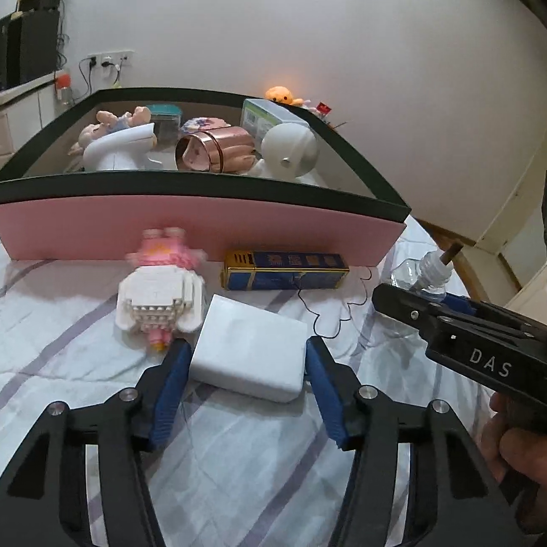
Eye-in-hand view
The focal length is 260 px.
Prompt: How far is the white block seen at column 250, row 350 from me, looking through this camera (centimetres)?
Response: approximately 10.8cm

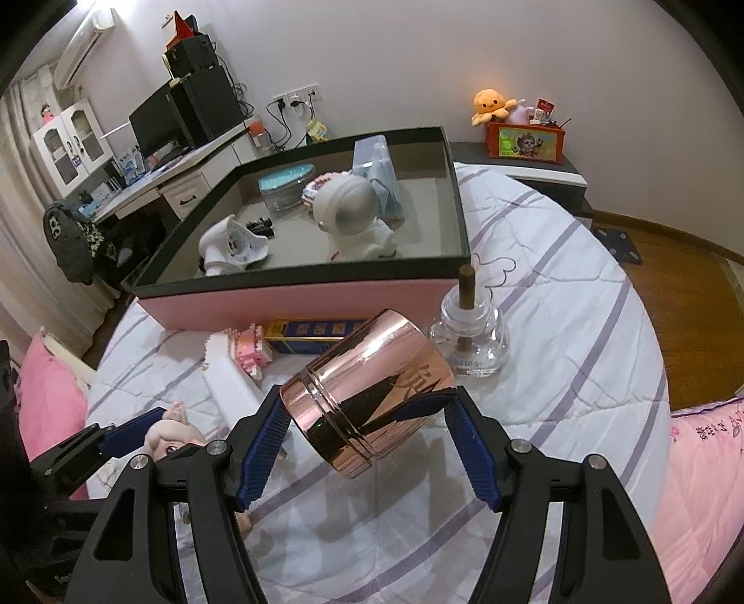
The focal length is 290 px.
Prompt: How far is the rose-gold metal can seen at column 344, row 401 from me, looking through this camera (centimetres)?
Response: approximately 8.7cm

